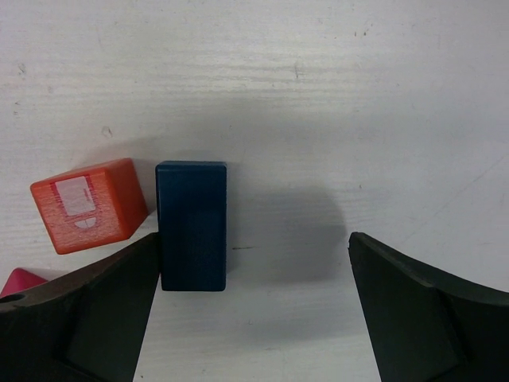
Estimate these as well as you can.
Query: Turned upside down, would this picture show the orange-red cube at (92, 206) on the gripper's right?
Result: yes
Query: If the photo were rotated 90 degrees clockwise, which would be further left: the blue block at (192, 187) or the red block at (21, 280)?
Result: the red block
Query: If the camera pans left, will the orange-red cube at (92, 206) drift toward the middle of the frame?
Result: yes
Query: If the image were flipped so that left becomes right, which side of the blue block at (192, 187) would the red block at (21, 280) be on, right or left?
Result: right
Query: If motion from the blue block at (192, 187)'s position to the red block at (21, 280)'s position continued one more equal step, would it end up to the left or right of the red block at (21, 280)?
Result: left
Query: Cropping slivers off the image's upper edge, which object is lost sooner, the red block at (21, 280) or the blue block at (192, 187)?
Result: the blue block
